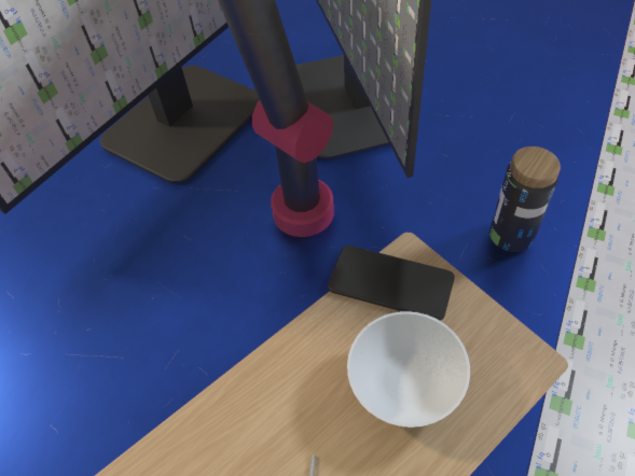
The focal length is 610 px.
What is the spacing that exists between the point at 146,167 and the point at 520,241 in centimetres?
53.9

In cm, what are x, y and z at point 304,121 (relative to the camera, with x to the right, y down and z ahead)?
(-1.4, -12.9, 67.6)

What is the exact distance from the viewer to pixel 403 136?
28.32 inches

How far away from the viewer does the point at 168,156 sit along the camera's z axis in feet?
3.02

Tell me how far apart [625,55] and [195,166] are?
7.320 ft

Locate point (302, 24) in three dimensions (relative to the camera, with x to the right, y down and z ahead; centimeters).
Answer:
(-2.7, -38.9, 111.2)

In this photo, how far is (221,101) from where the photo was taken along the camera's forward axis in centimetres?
98.5

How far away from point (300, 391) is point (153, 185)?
38.5cm

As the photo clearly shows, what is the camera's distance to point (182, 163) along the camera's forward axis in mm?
910

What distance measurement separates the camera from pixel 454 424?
26.32 inches

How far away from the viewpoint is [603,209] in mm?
1991

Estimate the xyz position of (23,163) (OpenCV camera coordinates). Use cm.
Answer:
(-34.3, -8.8, 74.6)

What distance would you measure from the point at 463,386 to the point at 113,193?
0.56 metres

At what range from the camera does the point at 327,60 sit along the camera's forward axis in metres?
1.03

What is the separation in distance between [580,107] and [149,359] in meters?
0.75

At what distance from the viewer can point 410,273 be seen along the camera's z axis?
778 mm

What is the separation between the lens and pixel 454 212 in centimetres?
84.2
